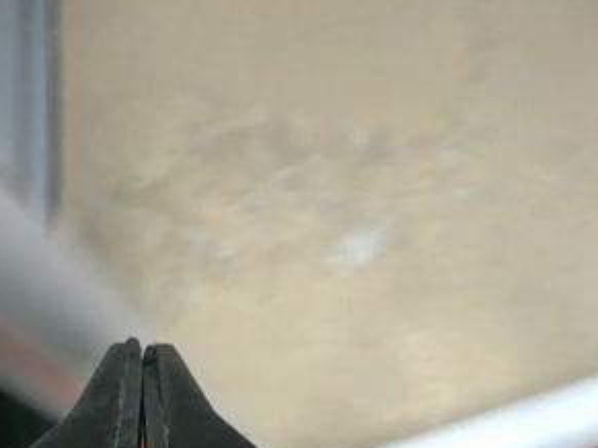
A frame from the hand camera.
Q1. How far back from the lens is the point at 414,416?
A1. 385 millimetres

Q2. What's the camera depth reading for the point at 179,101?
A2. 478 millimetres

Q3. Depth of the point at 165,7 from the viewer?
A3. 512 millimetres

Q4. Find the distance between the point at 315,52 and the camera.
A4. 478 millimetres

Q5. depth check: the point at 428,31 vs the point at 140,379, which is farther
A5. the point at 428,31

Q6. Depth of the point at 379,432 from the viewer?
A6. 384 millimetres

Q7. Using depth, how far is the point at 428,31 from the point at 414,416?
A7. 200 millimetres

